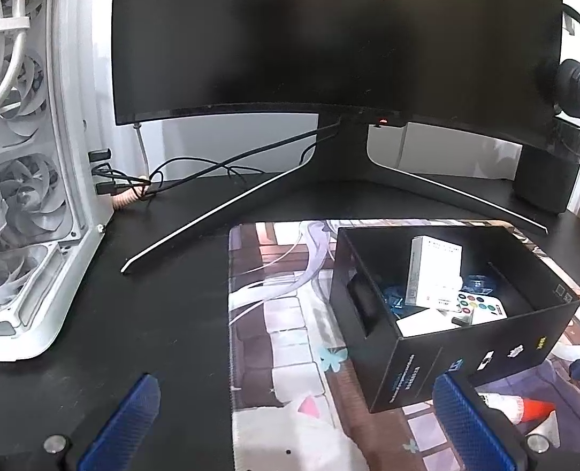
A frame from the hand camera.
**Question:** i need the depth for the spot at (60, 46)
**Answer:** About 23.6 centimeters.

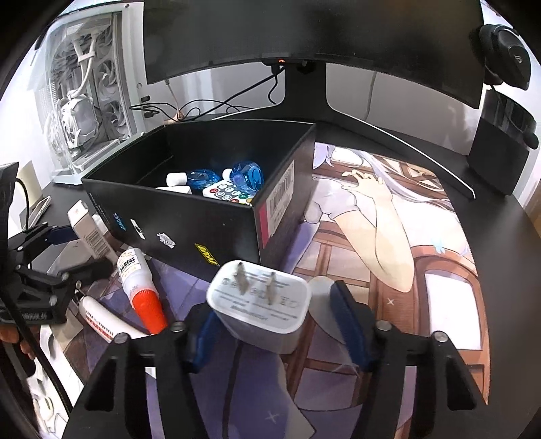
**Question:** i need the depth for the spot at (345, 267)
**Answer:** About 14.0 centimeters.

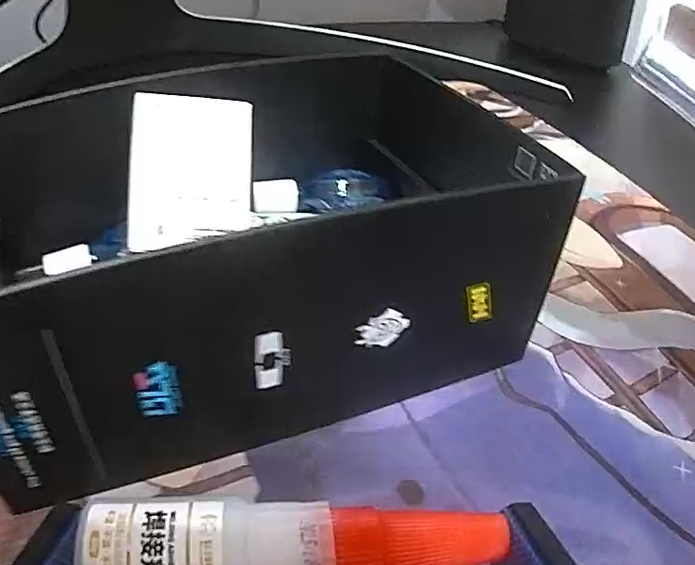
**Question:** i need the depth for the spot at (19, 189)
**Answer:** About 19.0 centimeters.

